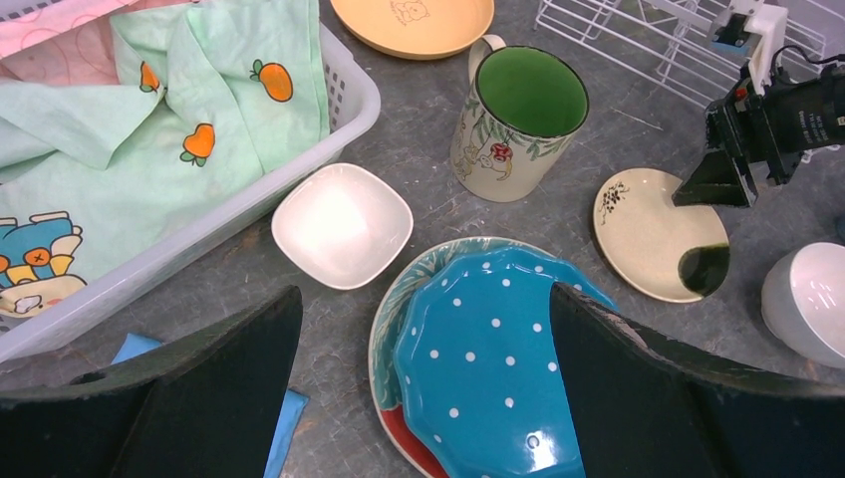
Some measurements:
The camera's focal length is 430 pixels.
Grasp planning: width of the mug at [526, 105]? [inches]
4 inches
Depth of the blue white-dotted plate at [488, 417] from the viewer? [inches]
13 inches
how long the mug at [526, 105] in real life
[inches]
6 inches
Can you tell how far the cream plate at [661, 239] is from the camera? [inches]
18 inches
